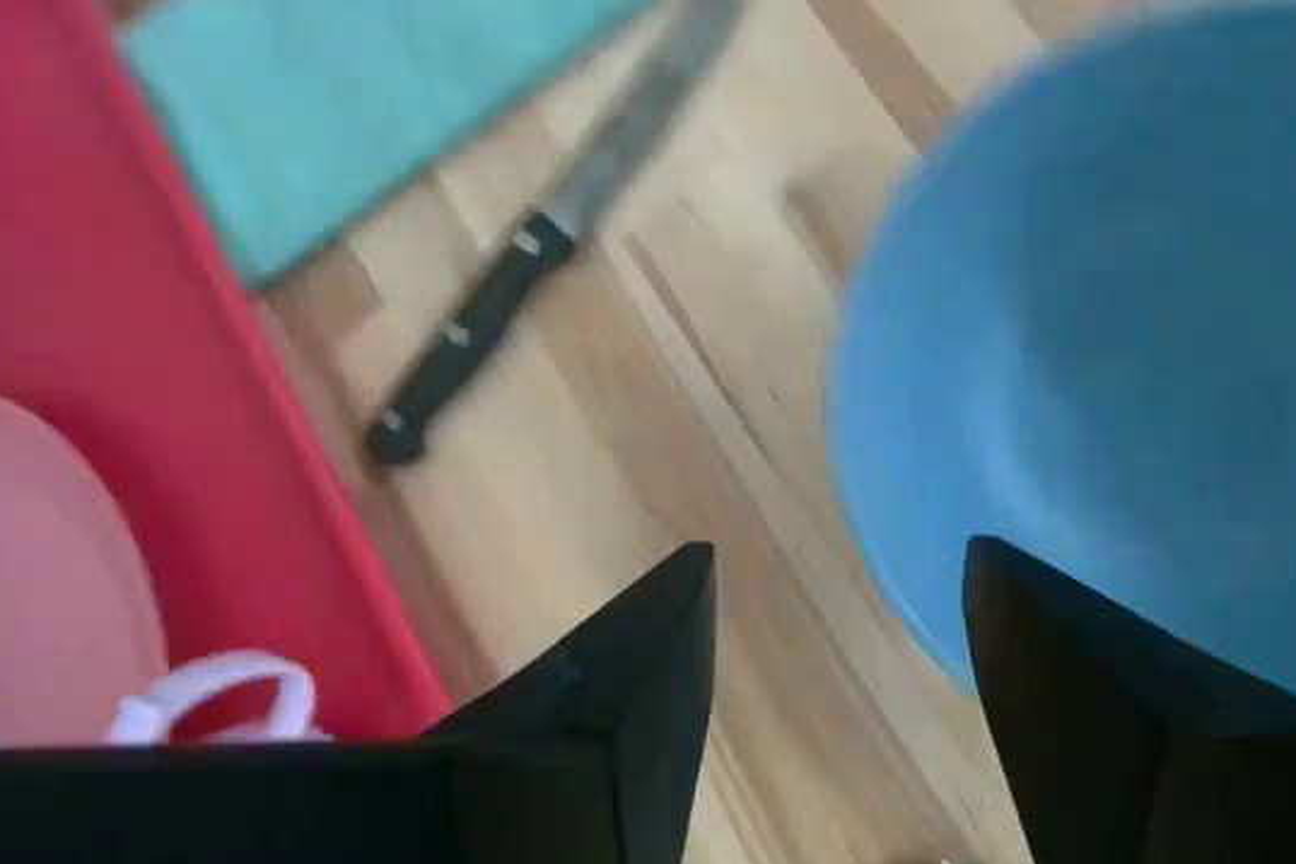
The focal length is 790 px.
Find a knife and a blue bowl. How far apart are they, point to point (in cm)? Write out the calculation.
Knife: at (558, 225), depth: about 25.4 cm
Blue bowl: at (1178, 346), depth: about 20.2 cm
Gap across the image: about 18.0 cm
Depth gap = 25.4 - 20.2 = 5.2 cm
Straight-line distance = sqrt(gap across the image^2 + depth gap^2) = sqrt(18.0^2 + 5.2^2) = 18.7 cm
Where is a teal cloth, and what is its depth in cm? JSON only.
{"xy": [317, 95], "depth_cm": 28.5}
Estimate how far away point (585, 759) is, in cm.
5.4
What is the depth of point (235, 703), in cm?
28.5
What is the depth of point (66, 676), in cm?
32.0
